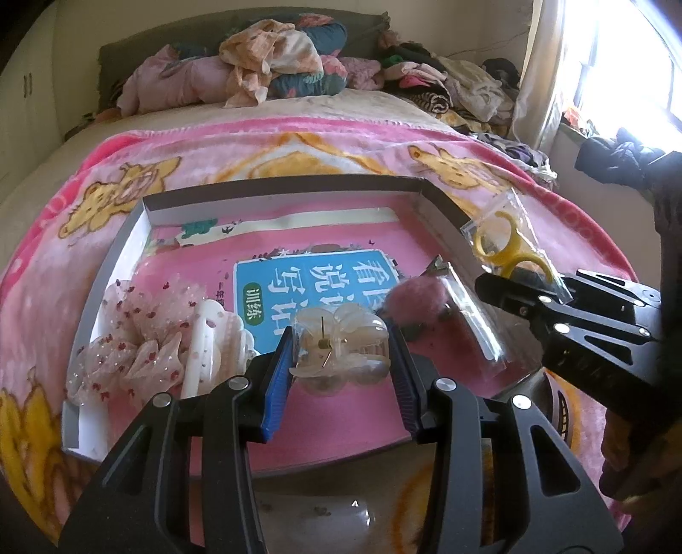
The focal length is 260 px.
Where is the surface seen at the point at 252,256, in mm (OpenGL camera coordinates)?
(-69, 11, -199)

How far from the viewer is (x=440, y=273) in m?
0.164

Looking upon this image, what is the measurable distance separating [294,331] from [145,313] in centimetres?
9.2

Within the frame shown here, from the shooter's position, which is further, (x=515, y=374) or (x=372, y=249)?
(x=372, y=249)

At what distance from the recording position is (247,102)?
0.722 metres

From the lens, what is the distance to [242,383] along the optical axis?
0.075m

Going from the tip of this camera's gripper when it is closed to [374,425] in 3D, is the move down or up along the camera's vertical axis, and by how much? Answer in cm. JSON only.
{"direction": "down", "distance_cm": 4.8}

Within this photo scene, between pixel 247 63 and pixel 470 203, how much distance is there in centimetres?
94.0

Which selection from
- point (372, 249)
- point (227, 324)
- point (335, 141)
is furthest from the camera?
point (335, 141)

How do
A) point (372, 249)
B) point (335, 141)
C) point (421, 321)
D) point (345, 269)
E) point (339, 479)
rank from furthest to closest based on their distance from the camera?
point (335, 141)
point (372, 249)
point (345, 269)
point (421, 321)
point (339, 479)

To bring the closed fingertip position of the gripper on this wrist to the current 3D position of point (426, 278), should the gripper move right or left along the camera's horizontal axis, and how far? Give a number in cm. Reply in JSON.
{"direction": "right", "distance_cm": 5.4}

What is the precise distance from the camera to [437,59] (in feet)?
4.216

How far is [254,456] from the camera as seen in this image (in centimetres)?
10.1

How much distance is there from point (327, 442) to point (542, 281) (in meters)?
0.148

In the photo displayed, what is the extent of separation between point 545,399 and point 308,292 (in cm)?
19.4

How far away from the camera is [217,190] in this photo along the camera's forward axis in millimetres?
219

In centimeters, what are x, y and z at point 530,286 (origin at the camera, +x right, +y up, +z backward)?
(10.5, -0.8, -11.7)

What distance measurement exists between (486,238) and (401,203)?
0.444ft

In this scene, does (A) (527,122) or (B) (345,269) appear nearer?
(B) (345,269)

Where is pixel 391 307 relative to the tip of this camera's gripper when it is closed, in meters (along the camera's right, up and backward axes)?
(0.032, 0.012, -0.030)

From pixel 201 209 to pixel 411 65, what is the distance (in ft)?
5.003

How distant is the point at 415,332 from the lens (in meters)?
0.161

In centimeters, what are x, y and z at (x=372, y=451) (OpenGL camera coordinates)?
(1.3, -7.0, -8.3)

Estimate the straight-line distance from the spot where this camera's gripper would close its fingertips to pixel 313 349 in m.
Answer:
0.032

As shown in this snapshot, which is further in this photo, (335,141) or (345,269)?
(335,141)

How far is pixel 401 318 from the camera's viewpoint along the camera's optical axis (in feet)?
0.515

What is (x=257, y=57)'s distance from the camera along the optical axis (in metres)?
0.683
